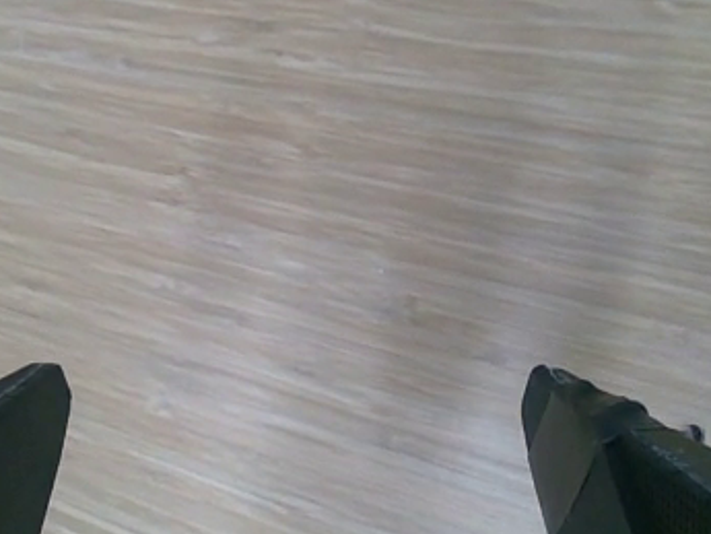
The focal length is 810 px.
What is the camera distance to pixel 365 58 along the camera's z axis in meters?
0.30

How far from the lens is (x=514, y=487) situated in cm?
27.8

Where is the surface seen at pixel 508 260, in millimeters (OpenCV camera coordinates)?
(52, -2, 280)

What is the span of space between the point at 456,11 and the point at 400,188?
0.06 metres

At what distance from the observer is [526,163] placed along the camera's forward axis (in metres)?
0.28

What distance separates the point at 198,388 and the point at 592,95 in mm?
182

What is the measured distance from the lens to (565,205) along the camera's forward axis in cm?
27.4

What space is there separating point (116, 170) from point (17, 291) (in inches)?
2.91

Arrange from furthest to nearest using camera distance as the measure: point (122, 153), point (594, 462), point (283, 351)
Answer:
point (122, 153) > point (283, 351) > point (594, 462)

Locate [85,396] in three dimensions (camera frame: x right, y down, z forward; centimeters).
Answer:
(-11.6, 5.6, 33.7)

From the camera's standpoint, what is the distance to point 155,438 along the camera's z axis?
0.33 m

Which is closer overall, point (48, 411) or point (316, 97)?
point (48, 411)

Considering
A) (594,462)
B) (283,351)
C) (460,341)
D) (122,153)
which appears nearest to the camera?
(594,462)

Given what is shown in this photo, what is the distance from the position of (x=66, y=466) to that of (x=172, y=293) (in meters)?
0.09

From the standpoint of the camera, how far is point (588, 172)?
272mm

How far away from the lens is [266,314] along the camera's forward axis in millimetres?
310

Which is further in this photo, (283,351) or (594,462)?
(283,351)

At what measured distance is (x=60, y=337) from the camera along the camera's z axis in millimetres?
342

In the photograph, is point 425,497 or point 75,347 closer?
point 425,497

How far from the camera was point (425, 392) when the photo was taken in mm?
289

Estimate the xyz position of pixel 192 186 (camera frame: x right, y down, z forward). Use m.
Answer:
(-0.066, -0.032, 0.321)

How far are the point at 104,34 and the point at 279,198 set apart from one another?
4.29 inches

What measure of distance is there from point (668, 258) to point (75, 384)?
239 millimetres
